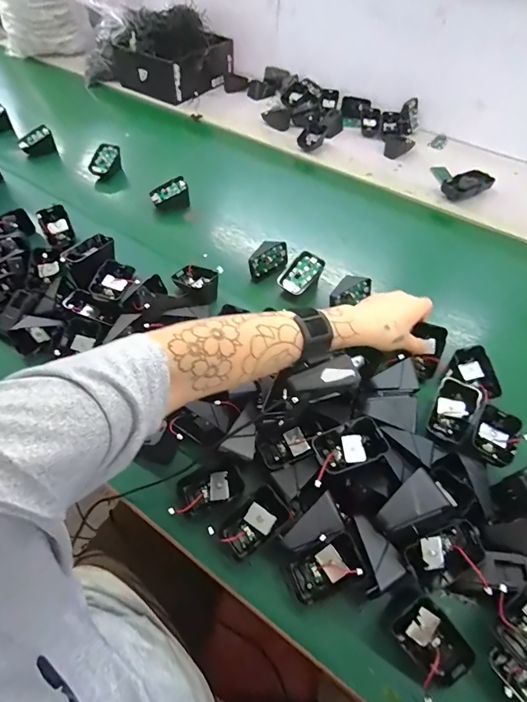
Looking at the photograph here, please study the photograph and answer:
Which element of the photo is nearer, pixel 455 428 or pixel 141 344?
pixel 141 344

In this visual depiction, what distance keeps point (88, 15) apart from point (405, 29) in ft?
2.815

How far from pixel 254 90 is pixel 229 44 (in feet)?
0.481

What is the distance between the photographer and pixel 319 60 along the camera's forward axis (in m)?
0.960

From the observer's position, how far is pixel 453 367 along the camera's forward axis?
1.633ft

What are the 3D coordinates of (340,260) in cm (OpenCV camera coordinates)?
(16.9, -20.0, 86.5)

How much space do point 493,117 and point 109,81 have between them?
0.942 meters

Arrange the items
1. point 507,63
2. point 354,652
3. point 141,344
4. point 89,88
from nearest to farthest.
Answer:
point 141,344
point 354,652
point 507,63
point 89,88

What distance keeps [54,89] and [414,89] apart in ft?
3.338

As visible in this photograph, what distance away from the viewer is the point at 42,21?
1.057m

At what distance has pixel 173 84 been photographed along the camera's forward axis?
0.936 m

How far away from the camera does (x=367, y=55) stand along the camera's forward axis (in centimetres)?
89.7

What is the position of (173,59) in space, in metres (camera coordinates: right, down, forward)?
(-0.208, -0.671, 0.902)

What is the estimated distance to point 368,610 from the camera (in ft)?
1.181

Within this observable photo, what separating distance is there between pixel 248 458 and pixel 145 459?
0.110 m

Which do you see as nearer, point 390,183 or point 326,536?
point 326,536

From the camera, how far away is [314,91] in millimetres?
980

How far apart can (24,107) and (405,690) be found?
158.3 cm

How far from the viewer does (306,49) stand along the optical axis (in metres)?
0.961

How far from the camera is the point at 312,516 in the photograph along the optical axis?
1.207ft

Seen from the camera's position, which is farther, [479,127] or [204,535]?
[479,127]

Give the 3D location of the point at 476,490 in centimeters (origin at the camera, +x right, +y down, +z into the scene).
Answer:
(20.8, 13.6, 38.2)

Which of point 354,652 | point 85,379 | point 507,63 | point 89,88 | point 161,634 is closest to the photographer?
point 85,379
